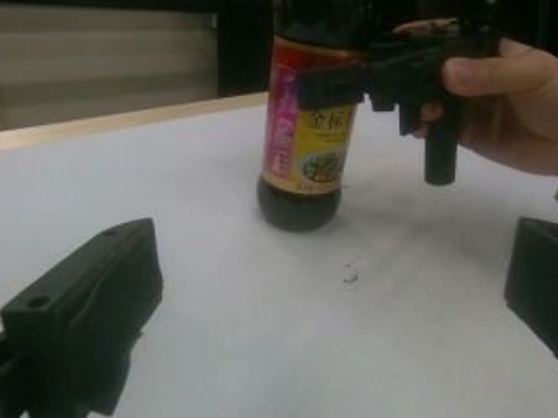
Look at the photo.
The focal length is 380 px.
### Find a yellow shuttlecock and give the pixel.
This image doesn't seem to have a yellow shuttlecock in it.

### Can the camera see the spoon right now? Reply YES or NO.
NO

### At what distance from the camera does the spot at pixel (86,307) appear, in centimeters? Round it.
Its depth is about 6 cm.

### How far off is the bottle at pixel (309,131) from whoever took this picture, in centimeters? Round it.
24 cm.

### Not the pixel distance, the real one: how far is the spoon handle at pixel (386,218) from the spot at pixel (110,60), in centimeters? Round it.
This image doesn't seem to have a spoon handle in it.

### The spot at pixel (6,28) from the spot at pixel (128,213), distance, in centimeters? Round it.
131 cm or so.

